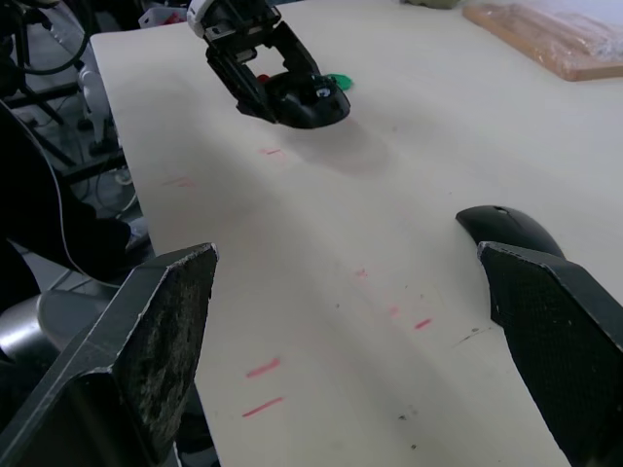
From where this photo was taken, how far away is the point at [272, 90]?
36.5 cm.
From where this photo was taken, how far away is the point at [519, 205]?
31.7 cm.
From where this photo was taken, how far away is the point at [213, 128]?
41.8 cm.
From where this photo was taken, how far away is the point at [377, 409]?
20.1 cm.
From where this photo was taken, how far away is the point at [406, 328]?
23.5 cm.
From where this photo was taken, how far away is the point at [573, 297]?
6.8 cm.
